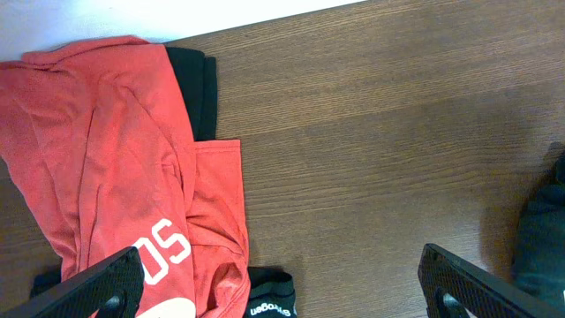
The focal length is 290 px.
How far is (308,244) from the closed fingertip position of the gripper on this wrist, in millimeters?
256

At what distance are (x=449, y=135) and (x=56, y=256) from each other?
0.512 metres

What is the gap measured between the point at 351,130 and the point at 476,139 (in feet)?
0.478

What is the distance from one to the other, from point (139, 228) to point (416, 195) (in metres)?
0.323

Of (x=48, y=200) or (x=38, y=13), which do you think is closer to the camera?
(x=38, y=13)

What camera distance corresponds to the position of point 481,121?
13.31 inches

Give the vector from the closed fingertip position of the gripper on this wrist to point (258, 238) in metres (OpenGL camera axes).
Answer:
(-0.029, -0.061, -0.251)

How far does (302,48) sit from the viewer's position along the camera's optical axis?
1.213 ft

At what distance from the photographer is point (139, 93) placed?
360 millimetres

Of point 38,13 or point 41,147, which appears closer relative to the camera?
point 38,13

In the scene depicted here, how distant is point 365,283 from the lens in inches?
12.94

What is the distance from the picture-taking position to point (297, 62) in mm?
368

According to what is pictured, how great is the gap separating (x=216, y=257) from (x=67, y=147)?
0.781 ft

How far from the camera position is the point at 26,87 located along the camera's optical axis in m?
0.371

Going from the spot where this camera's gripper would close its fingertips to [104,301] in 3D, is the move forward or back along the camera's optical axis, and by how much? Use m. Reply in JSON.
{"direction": "back", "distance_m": 0.019}

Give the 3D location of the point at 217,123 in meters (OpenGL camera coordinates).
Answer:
(-0.084, 0.047, -0.369)

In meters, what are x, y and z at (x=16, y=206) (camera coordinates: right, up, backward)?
(-0.356, -0.062, -0.378)

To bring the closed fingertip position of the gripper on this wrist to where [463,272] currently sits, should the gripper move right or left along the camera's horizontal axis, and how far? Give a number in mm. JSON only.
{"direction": "right", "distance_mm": 48}

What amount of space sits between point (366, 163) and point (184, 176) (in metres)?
0.219

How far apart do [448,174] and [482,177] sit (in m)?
0.039

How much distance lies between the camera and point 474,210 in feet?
1.074

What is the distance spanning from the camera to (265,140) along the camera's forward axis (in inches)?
14.17

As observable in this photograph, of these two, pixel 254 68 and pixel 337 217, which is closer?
pixel 337 217

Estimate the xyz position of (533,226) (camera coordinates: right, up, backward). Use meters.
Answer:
(0.262, -0.070, -0.296)

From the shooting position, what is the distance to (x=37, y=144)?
14.59 inches
